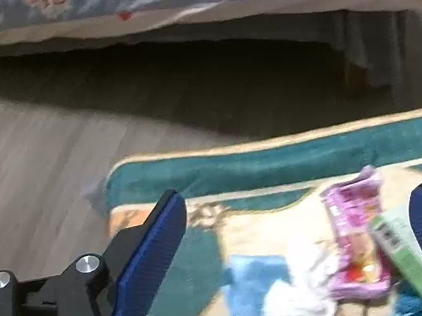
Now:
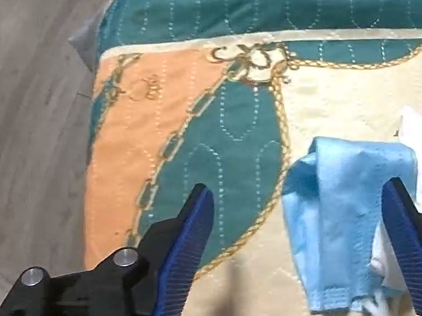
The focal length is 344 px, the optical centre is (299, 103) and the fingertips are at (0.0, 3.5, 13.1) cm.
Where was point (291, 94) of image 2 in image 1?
[227, 231]
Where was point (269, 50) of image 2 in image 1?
[213, 206]
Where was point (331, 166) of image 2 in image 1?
[239, 269]
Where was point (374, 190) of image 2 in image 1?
[267, 279]
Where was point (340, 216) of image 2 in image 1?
[246, 293]
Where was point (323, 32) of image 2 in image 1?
[245, 192]
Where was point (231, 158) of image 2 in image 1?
[193, 270]
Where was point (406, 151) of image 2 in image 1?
[280, 259]
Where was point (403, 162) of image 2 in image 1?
[277, 265]
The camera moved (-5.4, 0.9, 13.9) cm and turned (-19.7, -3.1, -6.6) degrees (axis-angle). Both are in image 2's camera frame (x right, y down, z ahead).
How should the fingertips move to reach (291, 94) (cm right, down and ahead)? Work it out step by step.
Match in image 1: (227, 231)
Lens distortion: too large to triangulate
Depth by eye ≈ 19.1 cm
Right of the camera = (x − centre x) × depth / focal length = (291 − 299) × 19.1 / 344 = -0.4 cm
Down from the camera = (y − centre y) × depth / focal length = (94 − 103) × 19.1 / 344 = -0.5 cm
Offset = (right, down, depth) − fingertips = (-0.4, -0.5, 19.1) − (0.0, 3.5, 13.1) = (-0.4, -4.0, 6.0) cm
Is that point where the fingertips would close? no
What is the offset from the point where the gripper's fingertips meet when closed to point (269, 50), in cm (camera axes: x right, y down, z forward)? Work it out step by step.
Match in image 1: (213, 206)
Lens distortion: too large to triangulate
Depth by eye ≈ 20.1 cm
Right of the camera = (x − centre x) × depth / focal length = (269 − 299) × 20.1 / 344 = -1.8 cm
Down from the camera = (y − centre y) × depth / focal length = (50 − 103) × 20.1 / 344 = -3.1 cm
Offset = (right, down, depth) − fingertips = (-1.8, -3.1, 20.1) − (0.0, 3.5, 13.1) = (-1.8, -6.6, 7.0) cm
Is that point where the fingertips would close? no
